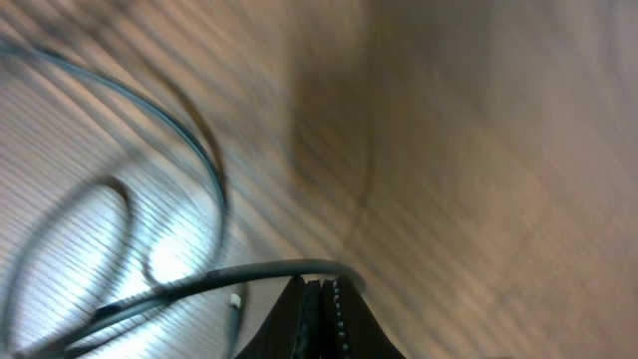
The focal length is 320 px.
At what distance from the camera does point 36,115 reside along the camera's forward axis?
151 mm

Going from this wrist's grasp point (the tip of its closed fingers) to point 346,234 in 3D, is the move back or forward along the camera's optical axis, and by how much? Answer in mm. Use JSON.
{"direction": "forward", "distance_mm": 93}

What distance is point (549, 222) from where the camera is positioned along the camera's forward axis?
0.212m

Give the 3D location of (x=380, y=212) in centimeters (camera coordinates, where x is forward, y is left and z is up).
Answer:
(19.0, -3.4, -1.9)

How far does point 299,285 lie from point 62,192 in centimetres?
14.5

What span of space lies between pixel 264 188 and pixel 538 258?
18.7cm

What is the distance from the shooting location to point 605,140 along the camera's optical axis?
0.208 metres

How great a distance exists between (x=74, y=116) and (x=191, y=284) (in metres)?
0.103

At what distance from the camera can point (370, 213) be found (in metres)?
0.189

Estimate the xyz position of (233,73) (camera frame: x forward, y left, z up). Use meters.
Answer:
(0.164, 0.045, 0.054)

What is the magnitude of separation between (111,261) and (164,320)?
4.3 centimetres

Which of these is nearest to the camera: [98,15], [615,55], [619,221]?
[98,15]

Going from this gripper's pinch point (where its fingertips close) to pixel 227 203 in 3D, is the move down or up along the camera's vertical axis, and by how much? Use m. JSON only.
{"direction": "up", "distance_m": 0.021}

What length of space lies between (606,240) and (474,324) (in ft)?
0.359

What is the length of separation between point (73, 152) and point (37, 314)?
87 mm

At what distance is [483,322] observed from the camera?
21.5 cm

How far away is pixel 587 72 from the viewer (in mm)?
199

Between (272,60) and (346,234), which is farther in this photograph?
(346,234)

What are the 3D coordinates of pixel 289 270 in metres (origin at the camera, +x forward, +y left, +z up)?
(0.186, 0.018, -0.052)

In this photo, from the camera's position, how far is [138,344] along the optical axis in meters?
0.177

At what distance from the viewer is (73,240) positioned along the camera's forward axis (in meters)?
0.163

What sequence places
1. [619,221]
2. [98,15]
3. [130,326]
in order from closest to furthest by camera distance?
[98,15] → [130,326] → [619,221]

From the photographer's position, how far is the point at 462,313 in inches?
8.31

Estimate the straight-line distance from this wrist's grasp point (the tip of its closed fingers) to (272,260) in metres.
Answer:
0.092

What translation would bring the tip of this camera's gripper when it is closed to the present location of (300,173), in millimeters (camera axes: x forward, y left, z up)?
(83, 10, 38)

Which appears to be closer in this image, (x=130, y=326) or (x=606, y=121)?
(x=130, y=326)
